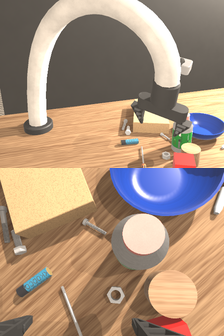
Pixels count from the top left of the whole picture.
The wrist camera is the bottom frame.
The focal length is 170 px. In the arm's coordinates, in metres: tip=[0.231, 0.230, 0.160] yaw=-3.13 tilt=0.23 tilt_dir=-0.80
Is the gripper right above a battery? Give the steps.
Battery: pixel (34, 282)
Spot straight below the gripper: (98, 301)
Error right in the image ≈ -0.083 m
Error up in the image ≈ 0.023 m
Image right, in the arm's axes = (cos(yaw), sin(yaw)) = (cos(-3.13), sin(-3.13)) = (-1.000, -0.012)
Image up, in the arm's axes = (-sin(yaw), cos(yaw)) = (0.012, -1.000)
Move = error right × image right + error up × image up = -0.083 × (-1.000, -0.012) + 0.023 × (0.012, -1.000) = (0.083, -0.022) m
Target = tip + move = (0.231, 0.230) + (0.083, -0.022) = (0.314, 0.208) m
Distance to move = √(0.083² + (-0.022)²) = 0.086 m
Lined up (within 0.02 m)? 0.086 ≥ 0.02, so no
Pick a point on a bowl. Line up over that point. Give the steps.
Bowl: pixel (167, 178)
Spot straight below the gripper: (98, 301)
Error right in the image ≈ 0.092 m
Error up in the image ≈ 0.166 m
Image right, in the arm's axes = (cos(yaw), sin(yaw)) = (cos(-3.13), sin(-3.13)) = (-1.000, -0.012)
Image up, in the arm's axes = (-sin(yaw), cos(yaw)) = (0.012, -1.000)
Move = error right × image right + error up × image up = 0.092 × (-1.000, -0.012) + 0.166 × (0.012, -1.000) = (-0.090, -0.167) m
Target = tip + move = (0.231, 0.230) + (-0.090, -0.167) = (0.141, 0.063) m
Distance to move = √((-0.090)² + (-0.167)²) = 0.190 m
Lined up before moving (within 0.02 m)? 0.190 ≥ 0.02, so no
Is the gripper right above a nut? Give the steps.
Nut: pixel (113, 300)
Spot straight below the gripper: (98, 301)
Error right in the image ≈ 0.021 m
Error up in the image ≈ 0.005 m
Image right, in the arm's axes = (cos(yaw), sin(yaw)) = (cos(-3.13), sin(-3.13)) = (-1.000, -0.012)
Image up, in the arm's axes = (-sin(yaw), cos(yaw)) = (0.012, -1.000)
Move = error right × image right + error up × image up = 0.021 × (-1.000, -0.012) + 0.005 × (0.012, -1.000) = (-0.021, -0.005) m
Target = tip + move = (0.231, 0.230) + (-0.021, -0.005) = (0.210, 0.225) m
Distance to move = √((-0.021)² + (-0.005)²) = 0.022 m
Lined up (within 0.02 m)? 0.022 ≥ 0.02, so no
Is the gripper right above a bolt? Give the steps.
Bolt: pixel (93, 226)
Spot straight below the gripper: (98, 301)
Error right in the image ≈ -0.007 m
Error up in the image ≈ 0.099 m
Image right, in the arm's axes = (cos(yaw), sin(yaw)) = (cos(-3.13), sin(-3.13)) = (-1.000, -0.012)
Image up, in the arm's axes = (-sin(yaw), cos(yaw)) = (0.012, -1.000)
Move = error right × image right + error up × image up = -0.007 × (-1.000, -0.012) + 0.099 × (0.012, -1.000) = (0.008, -0.099) m
Target = tip + move = (0.231, 0.230) + (0.008, -0.099) = (0.239, 0.131) m
Distance to move = √(0.008² + (-0.099)²) = 0.099 m
Lined up (within 0.02 m)? 0.099 ≥ 0.02, so no
